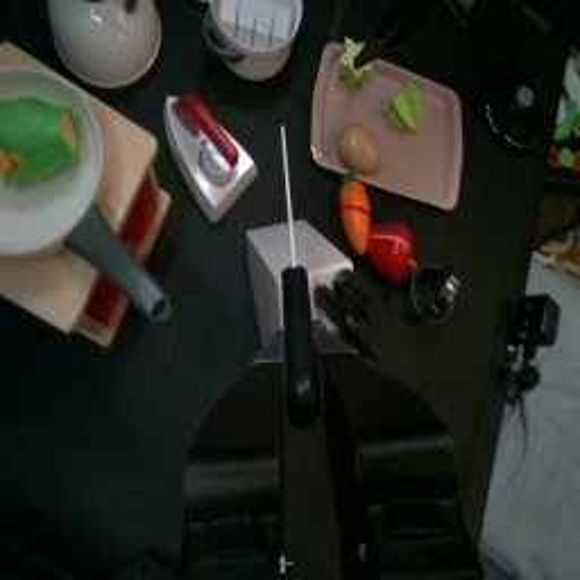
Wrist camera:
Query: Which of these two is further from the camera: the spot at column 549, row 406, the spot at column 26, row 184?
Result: The spot at column 549, row 406 is more distant.
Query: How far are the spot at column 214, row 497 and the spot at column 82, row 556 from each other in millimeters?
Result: Somewhere around 386 mm.
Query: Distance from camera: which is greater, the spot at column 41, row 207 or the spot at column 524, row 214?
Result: That would be the spot at column 524, row 214.
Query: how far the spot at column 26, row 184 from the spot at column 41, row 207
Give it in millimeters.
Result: I get 19 mm.
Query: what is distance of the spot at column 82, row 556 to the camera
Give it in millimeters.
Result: Roughly 355 mm from the viewpoint.
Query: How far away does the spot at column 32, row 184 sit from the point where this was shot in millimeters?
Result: I'd say 274 mm.
